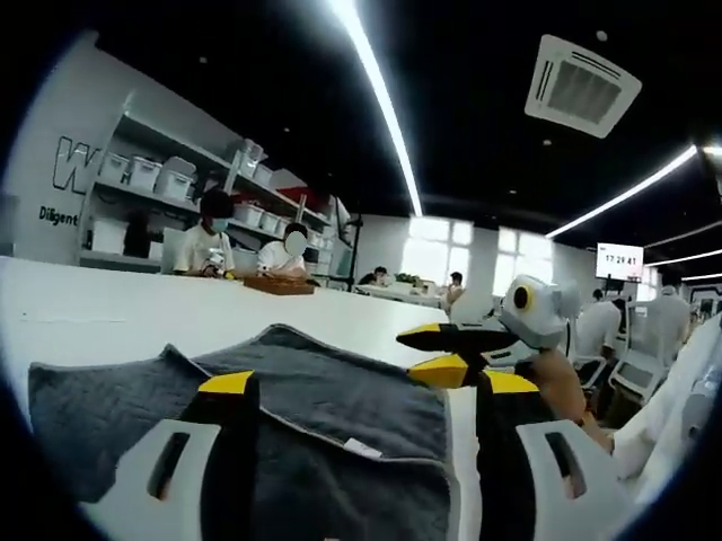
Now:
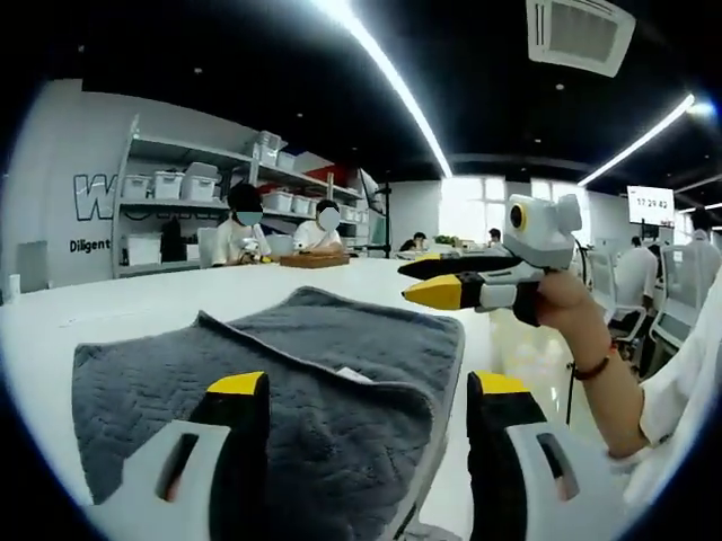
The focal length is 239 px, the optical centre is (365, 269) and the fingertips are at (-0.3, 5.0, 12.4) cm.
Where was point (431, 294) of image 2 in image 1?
[435, 374]
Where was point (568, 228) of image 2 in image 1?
[566, 312]
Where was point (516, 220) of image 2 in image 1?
[520, 301]
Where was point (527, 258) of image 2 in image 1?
[525, 338]
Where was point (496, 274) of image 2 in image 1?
[497, 355]
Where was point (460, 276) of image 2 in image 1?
[463, 356]
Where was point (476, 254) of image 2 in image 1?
[474, 327]
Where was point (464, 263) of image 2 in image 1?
[463, 337]
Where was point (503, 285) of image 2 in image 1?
[504, 367]
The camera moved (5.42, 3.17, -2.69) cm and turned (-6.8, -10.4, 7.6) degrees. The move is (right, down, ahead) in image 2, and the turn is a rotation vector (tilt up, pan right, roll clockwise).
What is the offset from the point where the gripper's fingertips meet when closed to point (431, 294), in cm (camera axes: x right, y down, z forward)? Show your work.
Same point in image 1: (435, 374)
Lens distortion: too large to triangulate
Depth by eye: about 19.3 cm
Right of the camera: about 5.5 cm
Down from the camera: about 2.1 cm
From the fingertips = (right, down, depth) - fingertips = (5.5, 2.1, 19.3) - (-0.3, 5.0, 12.4) = (5.8, -2.9, 6.9) cm
Would closing now pinch that exact spot? no
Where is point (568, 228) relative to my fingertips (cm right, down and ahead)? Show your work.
Same point in image 1: (566, 312)
Lens distortion: too large to triangulate
Depth by eye: about 15.9 cm
Right of the camera: about 18.8 cm
Down from the camera: about -3.9 cm
From the fingertips = (right, down, depth) - fingertips = (18.8, -3.9, 15.9) - (-0.3, 5.0, 12.4) = (19.1, -8.9, 3.5) cm
Would closing now pinch that exact spot? no
